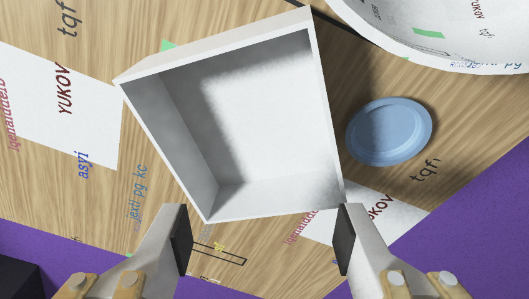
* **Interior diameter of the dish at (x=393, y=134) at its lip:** 0.045 m
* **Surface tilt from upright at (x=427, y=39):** 9 degrees
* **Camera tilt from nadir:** 37 degrees
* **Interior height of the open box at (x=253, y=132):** 0.037 m
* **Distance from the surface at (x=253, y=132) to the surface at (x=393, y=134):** 0.095 m
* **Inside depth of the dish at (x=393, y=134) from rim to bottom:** 0.007 m
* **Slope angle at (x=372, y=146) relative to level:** 0 degrees
